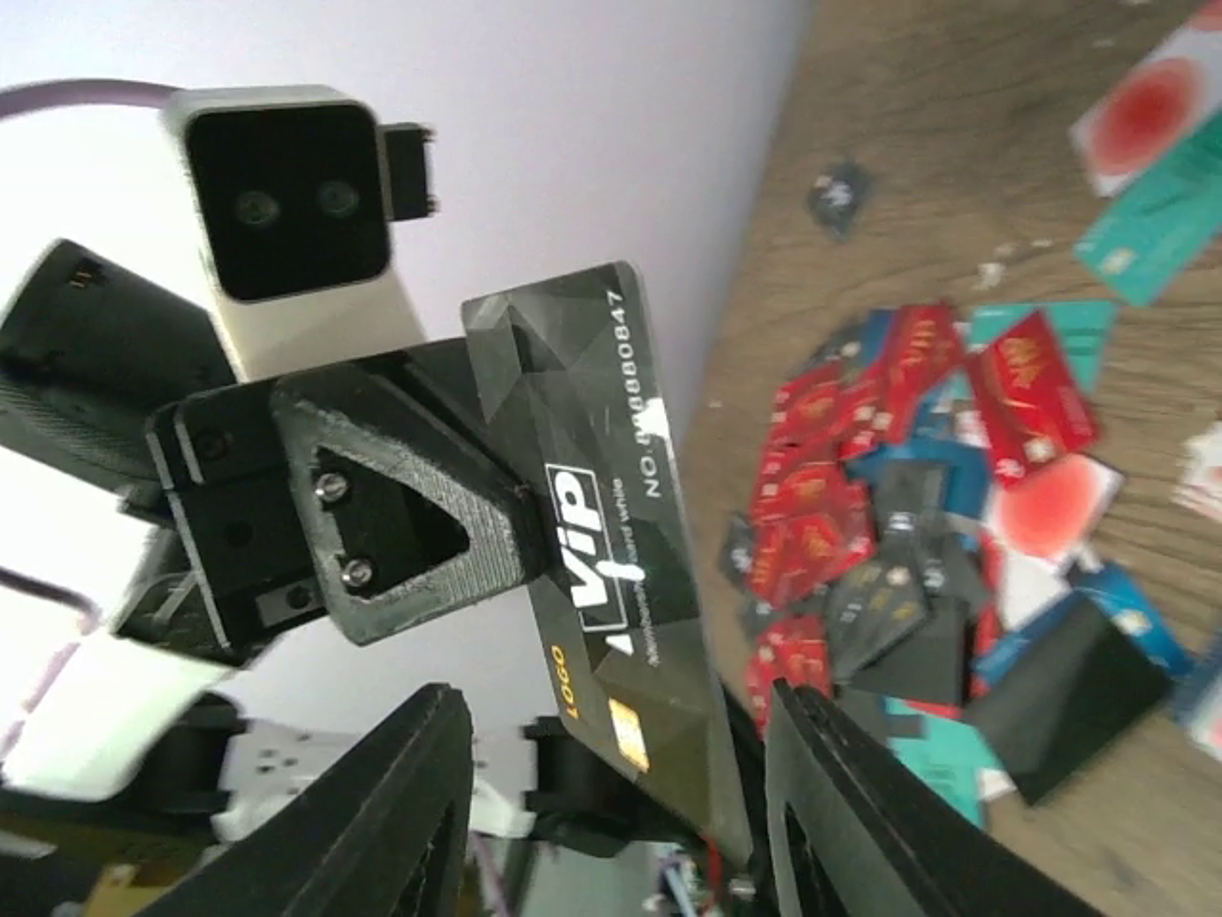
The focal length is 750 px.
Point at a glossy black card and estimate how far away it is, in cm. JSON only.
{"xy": [562, 352], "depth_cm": 10.9}
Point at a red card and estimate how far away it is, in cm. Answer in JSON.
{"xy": [1033, 409], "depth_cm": 36.7}
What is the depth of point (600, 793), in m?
0.509
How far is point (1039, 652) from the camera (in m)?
0.336
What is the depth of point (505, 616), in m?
0.834
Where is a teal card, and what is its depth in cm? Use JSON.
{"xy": [1159, 224], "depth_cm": 32.8}
